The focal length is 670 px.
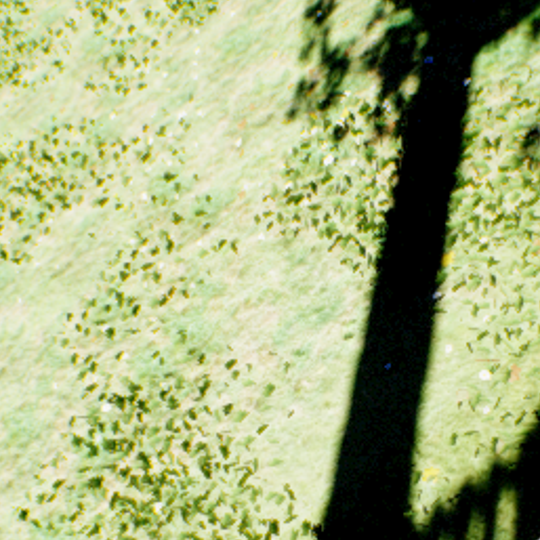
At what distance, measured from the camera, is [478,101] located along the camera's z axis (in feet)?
18.0

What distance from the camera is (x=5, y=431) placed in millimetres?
7218

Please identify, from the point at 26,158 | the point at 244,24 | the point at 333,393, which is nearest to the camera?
the point at 333,393

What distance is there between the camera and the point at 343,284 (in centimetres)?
540

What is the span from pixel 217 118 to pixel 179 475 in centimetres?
402

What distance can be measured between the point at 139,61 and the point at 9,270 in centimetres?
313

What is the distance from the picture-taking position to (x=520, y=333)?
421 cm

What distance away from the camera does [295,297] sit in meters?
5.66

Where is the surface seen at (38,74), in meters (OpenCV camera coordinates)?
(-3.36, -2.77, 11.46)

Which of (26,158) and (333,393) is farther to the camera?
(26,158)

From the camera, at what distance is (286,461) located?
482cm

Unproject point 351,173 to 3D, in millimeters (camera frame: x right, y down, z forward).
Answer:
(741, -784, 6023)

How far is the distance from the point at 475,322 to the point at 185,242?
3.39 metres

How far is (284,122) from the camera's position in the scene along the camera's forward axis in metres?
6.99

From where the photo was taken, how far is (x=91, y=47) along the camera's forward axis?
10.8m

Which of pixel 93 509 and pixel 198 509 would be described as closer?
pixel 198 509

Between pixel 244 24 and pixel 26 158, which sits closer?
pixel 244 24

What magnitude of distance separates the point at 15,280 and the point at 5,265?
457 millimetres

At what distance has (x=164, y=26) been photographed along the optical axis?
965cm

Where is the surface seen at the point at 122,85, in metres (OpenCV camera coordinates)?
(-1.78, -2.22, 9.52)

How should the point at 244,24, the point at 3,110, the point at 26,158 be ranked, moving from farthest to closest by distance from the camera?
the point at 3,110, the point at 26,158, the point at 244,24

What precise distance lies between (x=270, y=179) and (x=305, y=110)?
0.79m

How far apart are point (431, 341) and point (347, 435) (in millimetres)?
894
